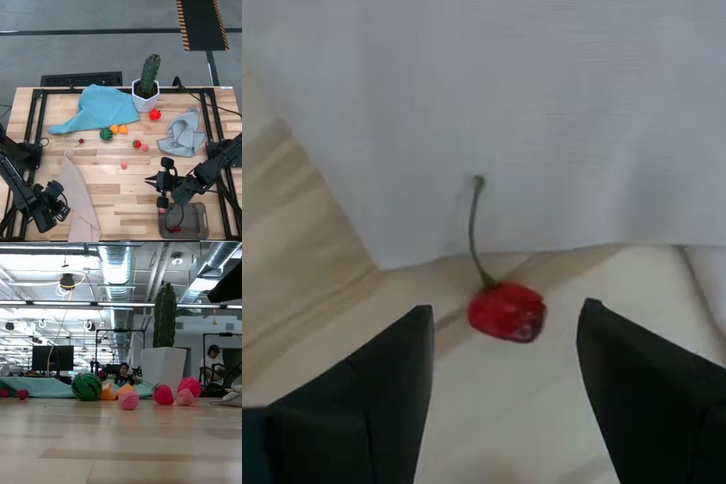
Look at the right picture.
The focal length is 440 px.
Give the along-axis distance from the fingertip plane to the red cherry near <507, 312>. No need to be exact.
around 0.03 meters
